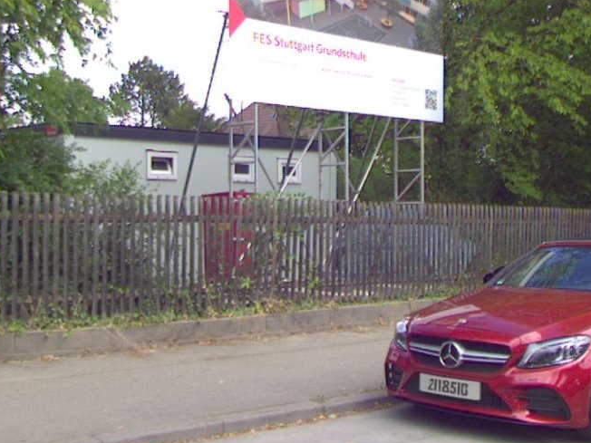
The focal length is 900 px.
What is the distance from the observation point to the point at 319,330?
1040cm

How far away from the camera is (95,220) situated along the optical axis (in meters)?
8.78

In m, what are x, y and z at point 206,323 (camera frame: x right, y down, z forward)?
(-0.96, 1.05, 9.54)

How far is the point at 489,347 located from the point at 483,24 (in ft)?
37.1

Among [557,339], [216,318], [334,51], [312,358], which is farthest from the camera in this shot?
[334,51]

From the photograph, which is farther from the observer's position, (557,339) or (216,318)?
(216,318)

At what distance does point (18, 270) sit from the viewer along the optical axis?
26.8ft

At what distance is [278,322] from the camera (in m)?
10.2

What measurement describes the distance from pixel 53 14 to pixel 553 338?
517cm

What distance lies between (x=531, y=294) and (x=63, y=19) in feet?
15.9

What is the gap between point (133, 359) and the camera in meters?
8.37

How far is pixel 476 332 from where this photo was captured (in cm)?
651

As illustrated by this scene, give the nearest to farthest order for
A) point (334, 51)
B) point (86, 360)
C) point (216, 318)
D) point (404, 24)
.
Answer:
point (86, 360) → point (216, 318) → point (334, 51) → point (404, 24)

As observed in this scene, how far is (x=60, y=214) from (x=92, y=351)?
130 cm

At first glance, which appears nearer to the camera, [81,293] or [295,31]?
[81,293]

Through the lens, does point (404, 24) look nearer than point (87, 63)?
No

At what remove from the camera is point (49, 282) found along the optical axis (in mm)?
8437

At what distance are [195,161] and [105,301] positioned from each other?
6685mm

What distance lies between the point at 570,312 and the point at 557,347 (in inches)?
11.9

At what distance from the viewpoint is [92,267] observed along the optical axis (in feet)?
31.1

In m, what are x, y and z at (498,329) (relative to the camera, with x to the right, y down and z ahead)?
(1.42, 0.73, 6.43)

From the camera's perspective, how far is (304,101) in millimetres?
12334

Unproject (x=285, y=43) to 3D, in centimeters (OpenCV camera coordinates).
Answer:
(-15, -229, 1208)
